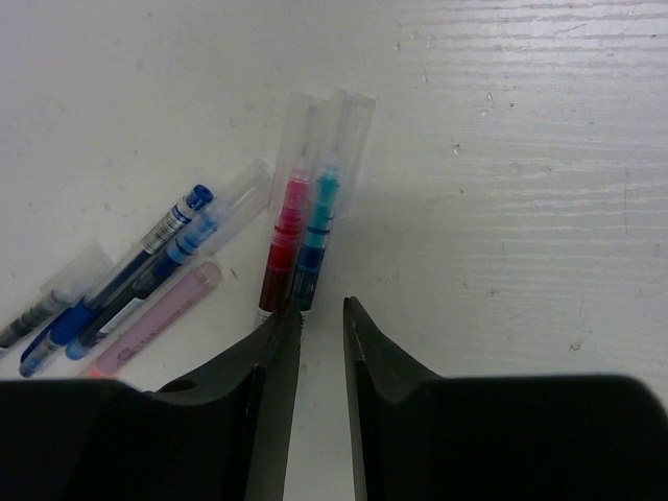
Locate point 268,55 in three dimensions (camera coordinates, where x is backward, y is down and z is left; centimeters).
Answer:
(-14.7, -7.1, 2.4)

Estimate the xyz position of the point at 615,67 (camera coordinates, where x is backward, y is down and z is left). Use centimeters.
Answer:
(-12.3, -5.6, -8.5)

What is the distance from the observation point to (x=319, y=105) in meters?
0.15

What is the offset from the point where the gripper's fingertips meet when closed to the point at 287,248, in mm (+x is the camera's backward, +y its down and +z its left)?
(-8, -21, 13)

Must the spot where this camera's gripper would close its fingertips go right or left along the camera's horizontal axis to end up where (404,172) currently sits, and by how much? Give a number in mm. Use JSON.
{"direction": "right", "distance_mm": 29}

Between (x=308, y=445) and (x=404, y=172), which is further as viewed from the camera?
(x=308, y=445)

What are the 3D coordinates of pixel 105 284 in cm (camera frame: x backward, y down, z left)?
(-18.6, 1.4, 10.5)

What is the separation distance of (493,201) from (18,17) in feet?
0.66

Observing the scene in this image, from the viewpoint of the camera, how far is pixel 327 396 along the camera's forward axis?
175mm

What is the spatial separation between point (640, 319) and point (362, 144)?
112 millimetres

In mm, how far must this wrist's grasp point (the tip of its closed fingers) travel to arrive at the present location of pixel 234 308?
46

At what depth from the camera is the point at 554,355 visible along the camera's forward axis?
0.486 feet

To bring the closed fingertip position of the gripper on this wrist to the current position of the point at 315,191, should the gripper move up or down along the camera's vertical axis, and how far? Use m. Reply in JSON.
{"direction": "up", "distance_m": 0.042}

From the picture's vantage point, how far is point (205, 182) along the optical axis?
16.5 cm

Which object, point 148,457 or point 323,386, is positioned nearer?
point 148,457

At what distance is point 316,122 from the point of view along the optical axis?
0.487 feet

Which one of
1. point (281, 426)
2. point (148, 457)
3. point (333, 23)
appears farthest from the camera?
point (333, 23)

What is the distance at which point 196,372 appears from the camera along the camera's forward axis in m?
0.08

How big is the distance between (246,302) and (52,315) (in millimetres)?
103

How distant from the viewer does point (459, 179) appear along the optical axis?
142mm

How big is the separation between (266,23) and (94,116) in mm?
84

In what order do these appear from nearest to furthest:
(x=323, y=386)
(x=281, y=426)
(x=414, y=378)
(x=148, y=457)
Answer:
(x=148, y=457) → (x=414, y=378) → (x=281, y=426) → (x=323, y=386)

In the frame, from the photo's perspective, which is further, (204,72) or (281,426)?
(204,72)

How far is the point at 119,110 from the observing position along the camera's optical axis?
0.17m

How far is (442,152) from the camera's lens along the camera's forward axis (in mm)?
141

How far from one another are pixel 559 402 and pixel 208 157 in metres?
0.15

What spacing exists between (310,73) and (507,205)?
0.08 meters
